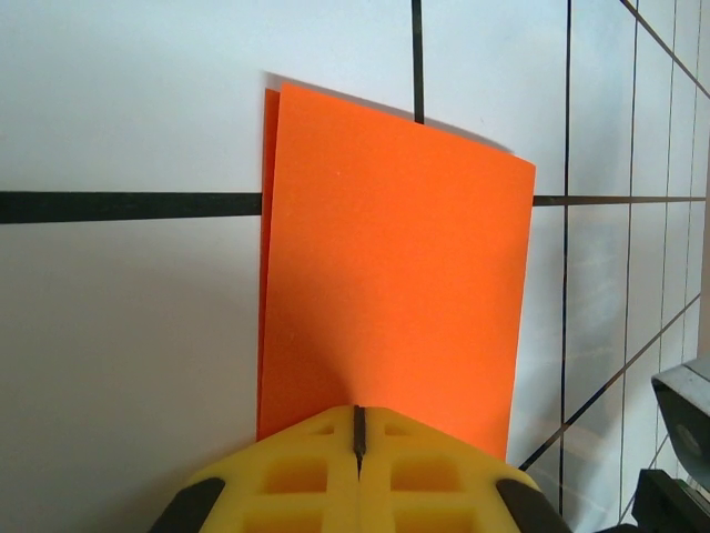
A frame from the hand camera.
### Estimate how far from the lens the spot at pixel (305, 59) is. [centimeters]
7.7 centimeters

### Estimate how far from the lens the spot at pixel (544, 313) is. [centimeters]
15.7 centimeters

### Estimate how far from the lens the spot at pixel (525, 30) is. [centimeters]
13.2 centimeters

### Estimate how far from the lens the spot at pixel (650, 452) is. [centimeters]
30.3 centimeters

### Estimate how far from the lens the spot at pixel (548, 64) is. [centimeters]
14.5 centimeters

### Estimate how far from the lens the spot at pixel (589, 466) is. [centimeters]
20.8 centimeters

